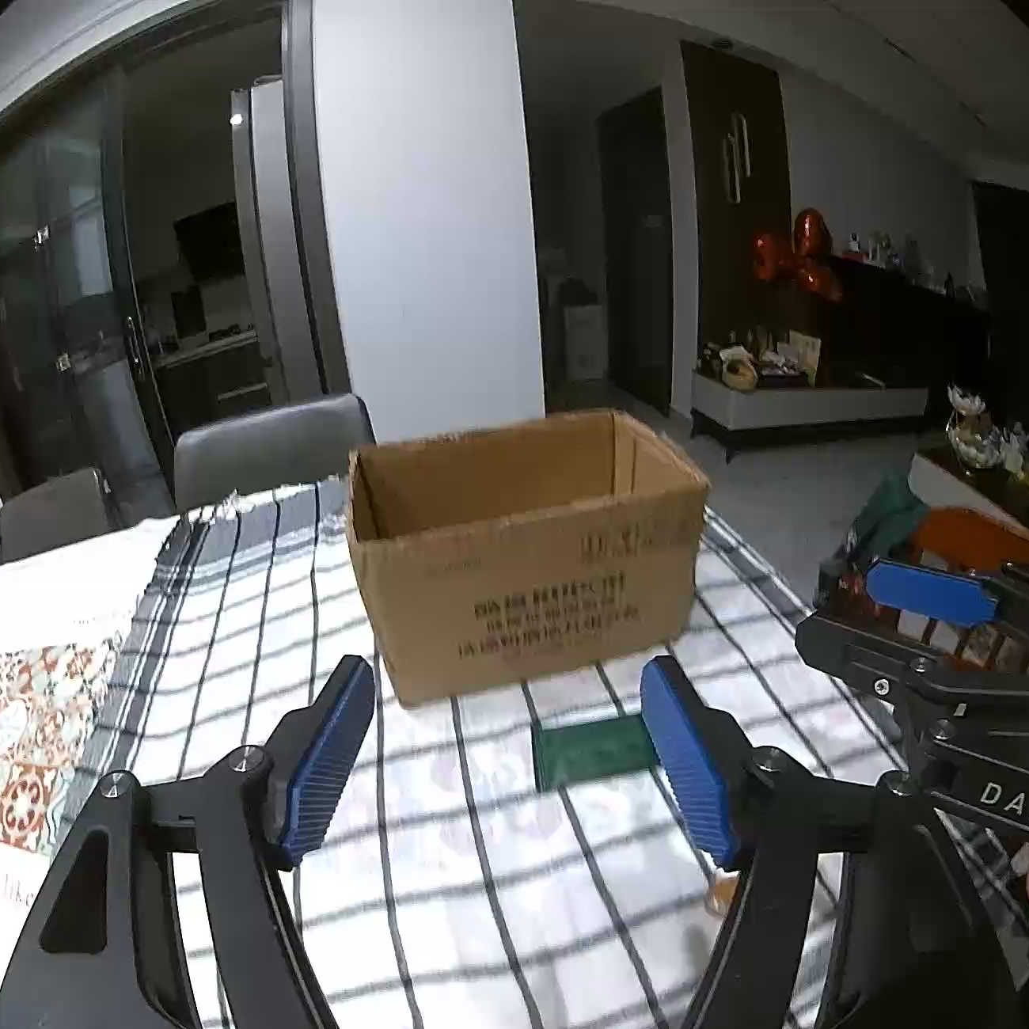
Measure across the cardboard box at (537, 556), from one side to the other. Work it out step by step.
True span ≈ 20.0 cm
Edge pixels: (509, 428), (563, 669)
Span in the image = √((563 - 509)² + (669 - 428)²) = 247 px
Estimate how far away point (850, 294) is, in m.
2.08
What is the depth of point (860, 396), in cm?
222.1
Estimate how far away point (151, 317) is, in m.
2.61
